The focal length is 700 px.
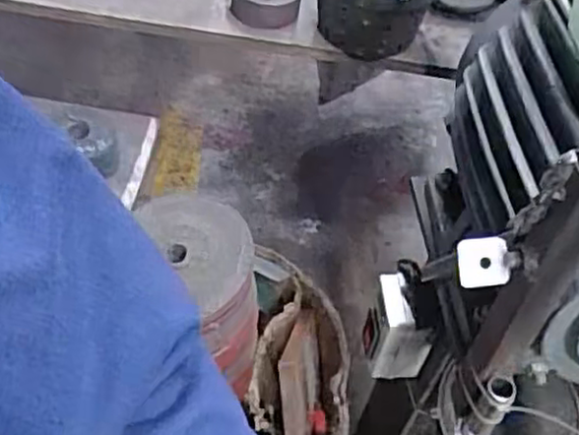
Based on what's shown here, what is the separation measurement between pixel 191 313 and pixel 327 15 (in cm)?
65.0

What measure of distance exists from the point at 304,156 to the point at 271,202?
0.478 ft

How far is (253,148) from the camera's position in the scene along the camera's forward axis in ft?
5.69

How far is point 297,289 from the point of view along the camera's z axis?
1016mm

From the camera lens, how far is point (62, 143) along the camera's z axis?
0.30 metres

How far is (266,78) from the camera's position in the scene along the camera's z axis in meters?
1.95

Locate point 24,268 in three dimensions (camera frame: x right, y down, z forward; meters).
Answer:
(-0.102, 0.019, 0.271)

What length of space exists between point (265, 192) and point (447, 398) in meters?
1.06

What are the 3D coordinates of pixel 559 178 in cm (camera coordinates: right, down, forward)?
(13.4, -1.9, 34.2)

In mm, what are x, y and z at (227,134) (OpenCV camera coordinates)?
(-155, -214, 1781)

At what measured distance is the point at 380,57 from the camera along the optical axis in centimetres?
90.9

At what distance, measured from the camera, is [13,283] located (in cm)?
26.3

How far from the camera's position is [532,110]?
47.0cm

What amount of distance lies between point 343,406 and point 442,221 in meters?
0.42

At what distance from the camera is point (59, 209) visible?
0.30 metres

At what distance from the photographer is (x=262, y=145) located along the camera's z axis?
1.73 meters
